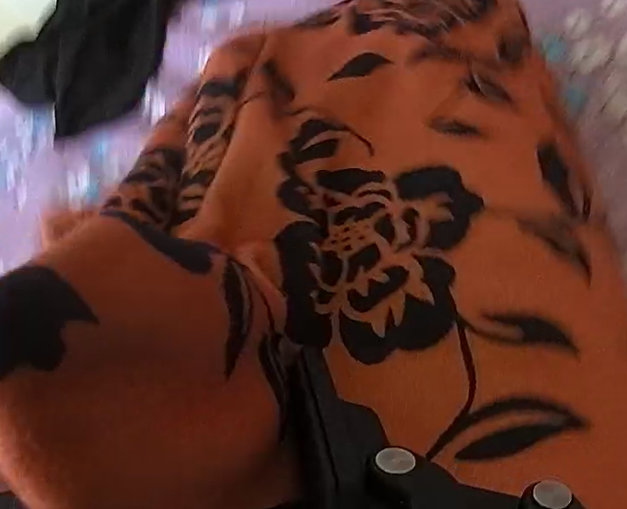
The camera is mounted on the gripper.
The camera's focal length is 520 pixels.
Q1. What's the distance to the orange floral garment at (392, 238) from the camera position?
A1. 5.8 in

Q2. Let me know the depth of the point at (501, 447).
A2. 4.6 in

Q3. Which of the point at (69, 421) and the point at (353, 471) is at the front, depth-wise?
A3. the point at (69, 421)

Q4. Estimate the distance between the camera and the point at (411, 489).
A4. 3.0 in

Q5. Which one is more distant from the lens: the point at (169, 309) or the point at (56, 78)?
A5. the point at (56, 78)

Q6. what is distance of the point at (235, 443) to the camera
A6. 3.3 in

